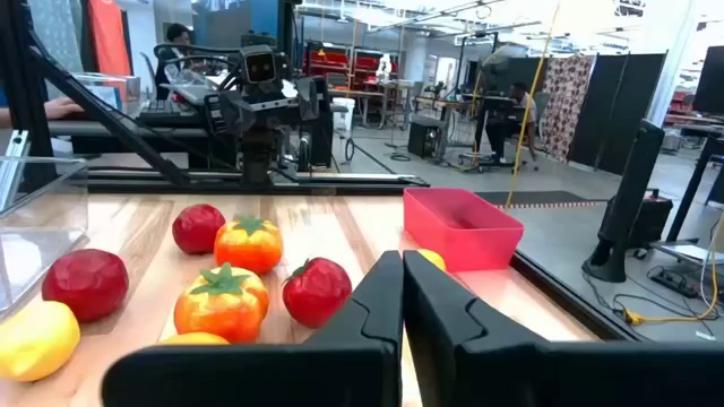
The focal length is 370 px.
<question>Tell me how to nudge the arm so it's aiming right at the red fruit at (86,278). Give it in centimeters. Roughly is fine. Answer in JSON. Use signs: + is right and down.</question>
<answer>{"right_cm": -27, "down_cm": 12}</answer>
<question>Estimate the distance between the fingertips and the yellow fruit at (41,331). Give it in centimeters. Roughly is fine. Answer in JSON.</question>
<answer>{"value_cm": 32}</answer>
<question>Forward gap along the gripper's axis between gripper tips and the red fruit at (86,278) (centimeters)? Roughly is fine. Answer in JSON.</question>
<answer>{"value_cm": 19}</answer>
